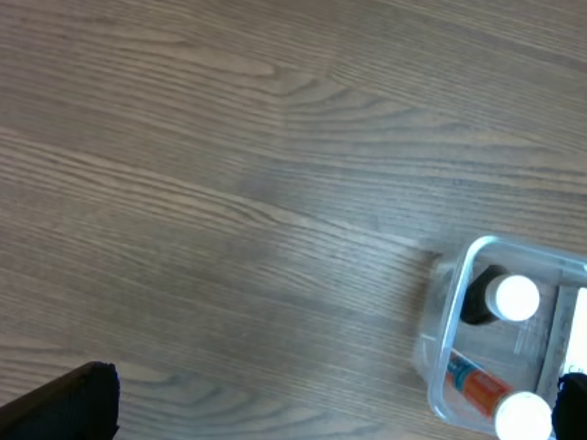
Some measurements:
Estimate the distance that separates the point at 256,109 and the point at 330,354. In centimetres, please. 22.6 cm
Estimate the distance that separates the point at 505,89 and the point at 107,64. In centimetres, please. 36.2 cm
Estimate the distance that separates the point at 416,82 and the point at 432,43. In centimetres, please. 4.2 cm
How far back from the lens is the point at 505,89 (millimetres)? 416 mm
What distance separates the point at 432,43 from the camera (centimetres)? 42.1 cm
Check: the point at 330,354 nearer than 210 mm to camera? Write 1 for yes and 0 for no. 0
